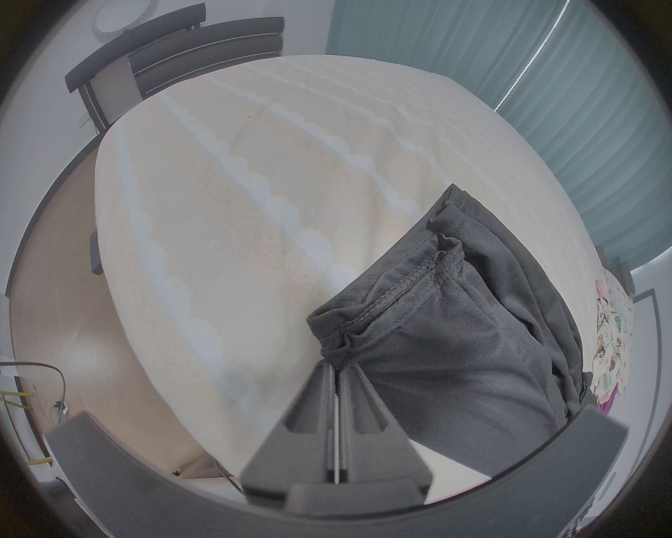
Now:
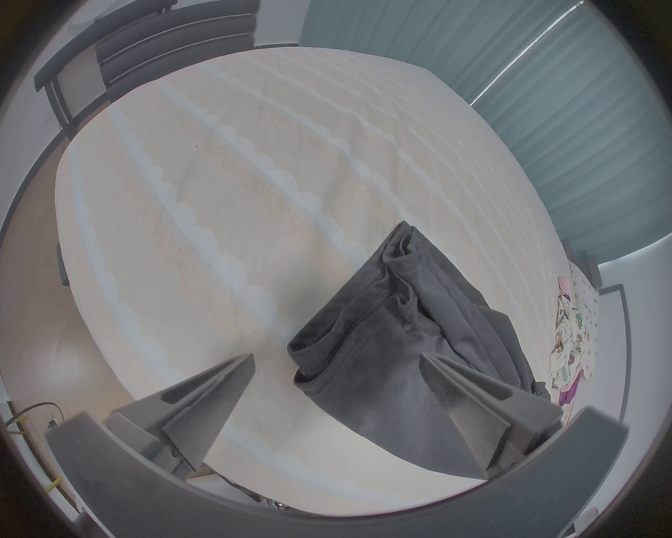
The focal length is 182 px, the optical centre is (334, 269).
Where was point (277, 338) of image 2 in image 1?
[329, 287]
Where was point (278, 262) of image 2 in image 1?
[334, 209]
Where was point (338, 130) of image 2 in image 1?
[380, 113]
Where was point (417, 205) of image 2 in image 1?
[462, 180]
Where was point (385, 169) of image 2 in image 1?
[428, 147]
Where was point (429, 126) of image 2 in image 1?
[461, 121]
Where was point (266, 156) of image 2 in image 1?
[316, 126]
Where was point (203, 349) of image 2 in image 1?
[238, 293]
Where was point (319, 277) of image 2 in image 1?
[376, 227]
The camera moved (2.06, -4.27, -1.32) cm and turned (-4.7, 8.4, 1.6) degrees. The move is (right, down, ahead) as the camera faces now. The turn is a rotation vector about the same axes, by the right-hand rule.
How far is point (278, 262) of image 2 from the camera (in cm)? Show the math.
Same point in image 1: (334, 209)
Lens distortion: small
Corrected for the turn = (334, 209) rotated by (4.7, -8.4, -1.6) degrees = (305, 192)
Shift in y = 192 - 262 = -70 px
Pixels from centre = 192 - 269 = -77 px
Depth = (focal length * move down - pixels from centre * move ahead) / shift = (182 * (-4.27) - (-77) * (-1.32)) / (-70) = (-777.14 - 101.64) / (-70) = -878.78 / (-70) = 12.6 cm
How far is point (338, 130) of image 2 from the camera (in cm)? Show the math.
Same point in image 1: (380, 113)
Lens distortion: too large to triangulate
Estimated depth ~ 17.6 cm
